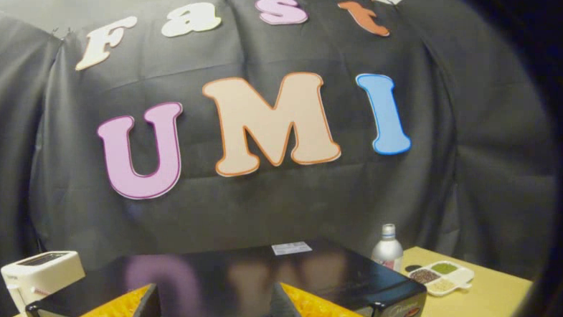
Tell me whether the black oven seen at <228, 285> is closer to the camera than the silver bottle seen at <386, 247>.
yes
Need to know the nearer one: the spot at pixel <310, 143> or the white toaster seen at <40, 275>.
Comparing the spot at pixel <310, 143> and the white toaster seen at <40, 275>, the smaller distance from the camera belongs to the white toaster seen at <40, 275>.
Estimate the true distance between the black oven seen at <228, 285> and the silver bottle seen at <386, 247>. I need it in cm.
The estimated distance from the silver bottle seen at <386, 247> to the black oven seen at <228, 285> is 31.3 cm.
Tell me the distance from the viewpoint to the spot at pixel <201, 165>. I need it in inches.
The distance between the lens and the spot at pixel <201, 165> is 23.7 in.
